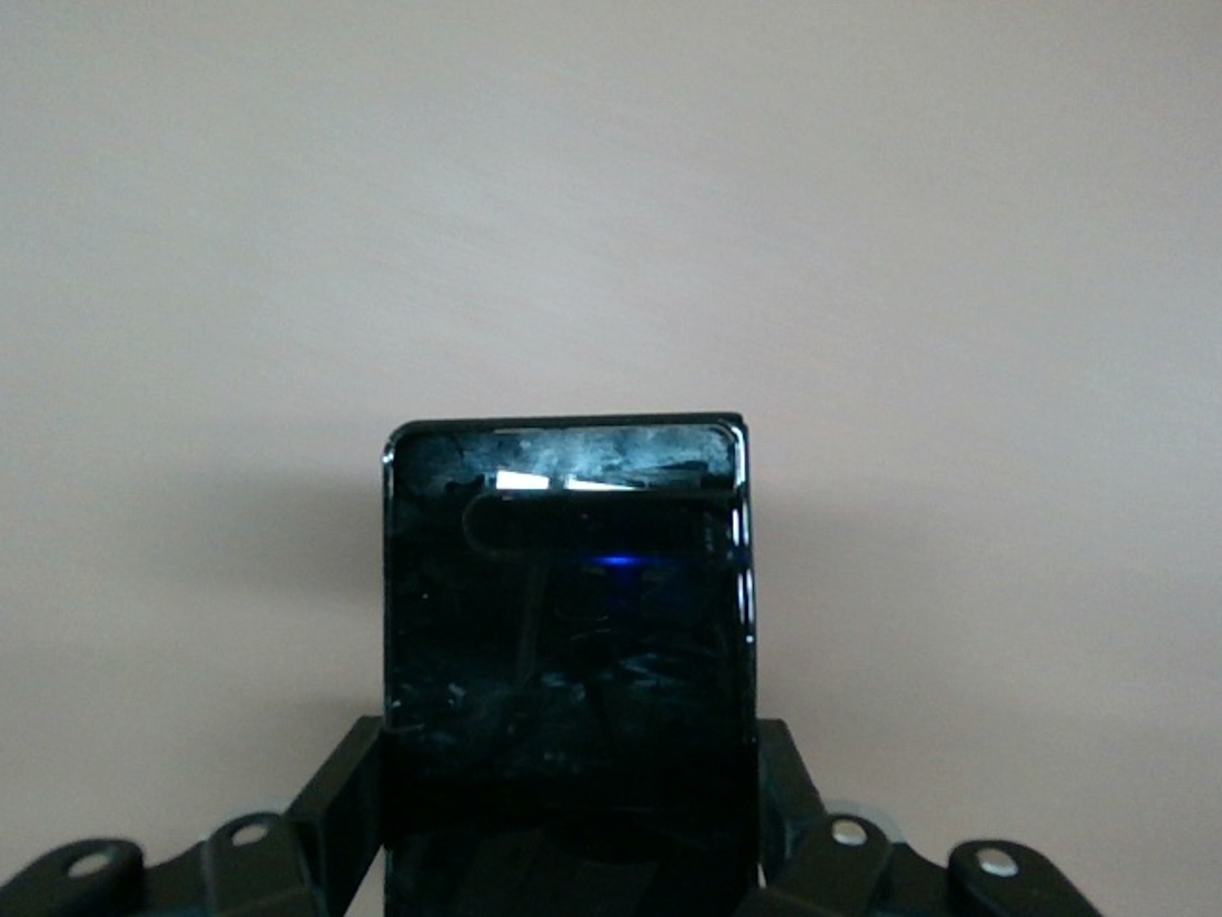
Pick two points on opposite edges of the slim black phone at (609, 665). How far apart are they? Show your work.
True span ≈ 6.7 cm
Opposite edges: (387, 670), (753, 663)
Span in pixels = √((753 - 387)² + (670 - 663)²) = 366 px
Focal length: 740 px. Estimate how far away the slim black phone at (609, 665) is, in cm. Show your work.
Depth = focal length × true span / span in pixels = 740 × 6.7 / 366 = 13.5 cm
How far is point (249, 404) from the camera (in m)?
0.199
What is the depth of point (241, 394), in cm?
19.9
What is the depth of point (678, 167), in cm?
20.6
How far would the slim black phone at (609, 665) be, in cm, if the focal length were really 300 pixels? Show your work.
Depth = focal length × true span / span in pixels = 300 × 6.7 / 366 = 5.5 cm
